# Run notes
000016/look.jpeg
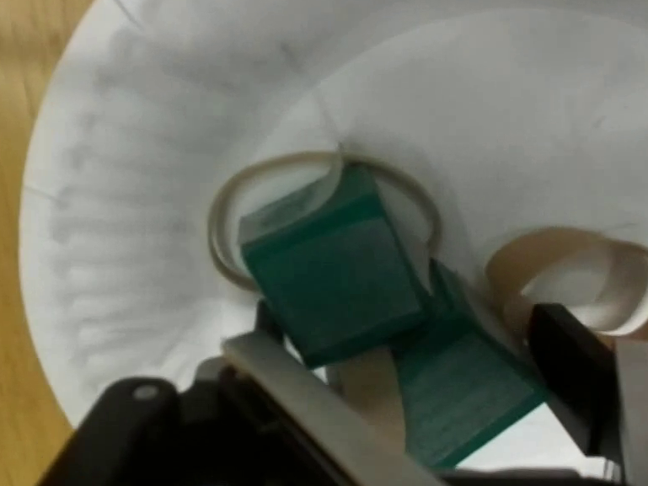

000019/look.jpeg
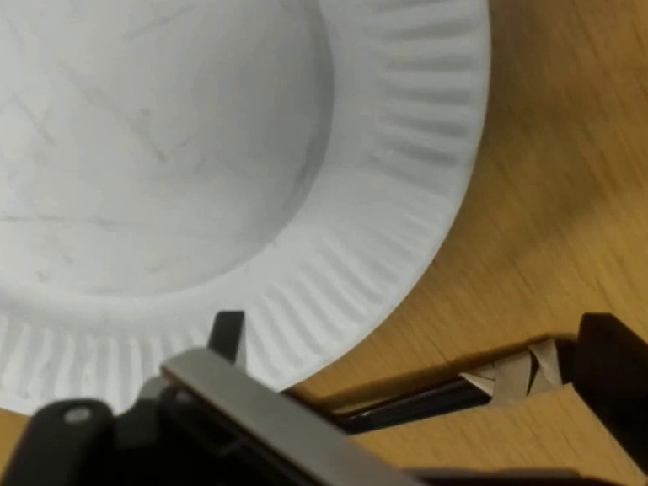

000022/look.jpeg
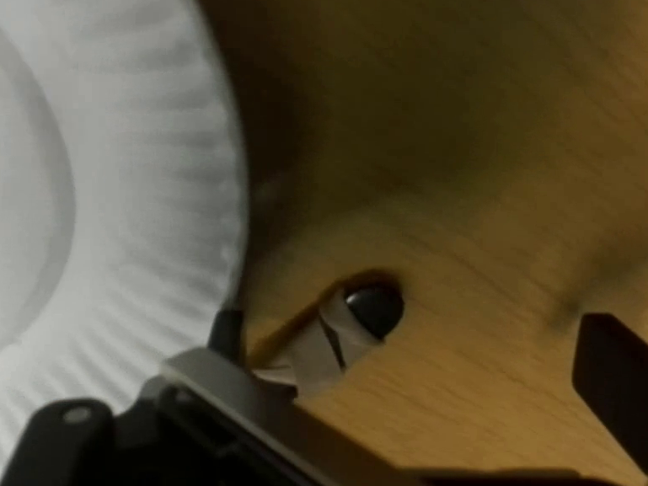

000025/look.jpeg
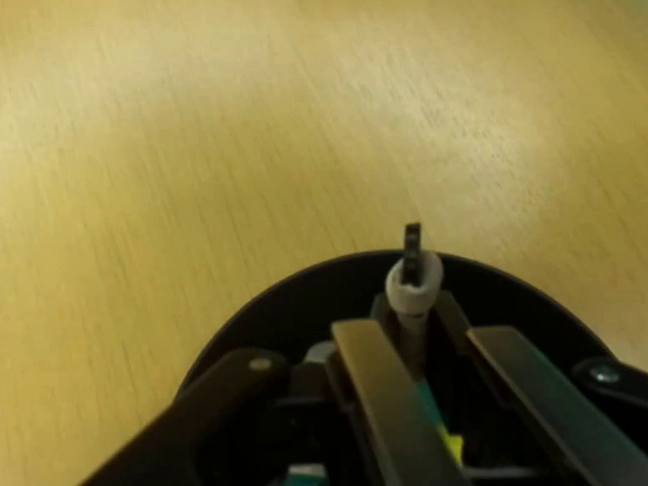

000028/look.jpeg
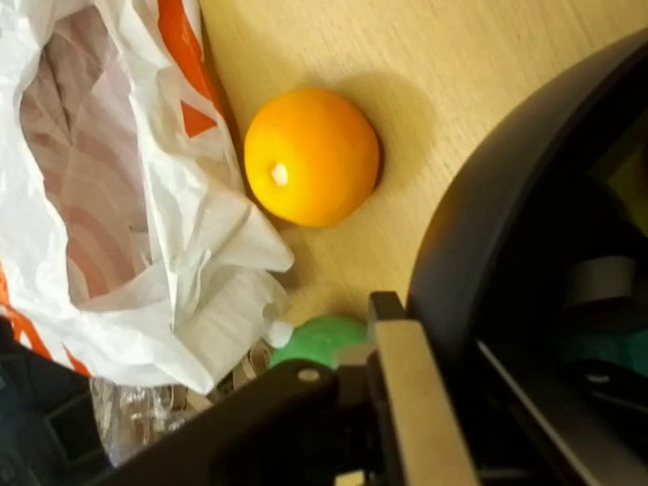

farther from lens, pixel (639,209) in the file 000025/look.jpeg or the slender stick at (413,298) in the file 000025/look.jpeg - pixel (639,209) in the file 000025/look.jpeg
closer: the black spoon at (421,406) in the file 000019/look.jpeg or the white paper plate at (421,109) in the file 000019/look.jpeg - the white paper plate
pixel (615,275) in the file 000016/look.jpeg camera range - 16.4 cm
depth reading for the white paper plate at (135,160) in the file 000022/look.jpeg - 13.9 cm
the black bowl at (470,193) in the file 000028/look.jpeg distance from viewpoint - 13.8 cm
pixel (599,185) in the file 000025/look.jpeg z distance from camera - 31.3 cm
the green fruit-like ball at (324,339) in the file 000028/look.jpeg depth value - 37.4 cm
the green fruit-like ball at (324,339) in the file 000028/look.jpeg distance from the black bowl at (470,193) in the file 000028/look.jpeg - 24.8 cm
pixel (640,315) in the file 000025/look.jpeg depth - 28.9 cm
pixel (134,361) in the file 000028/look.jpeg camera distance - 39.9 cm
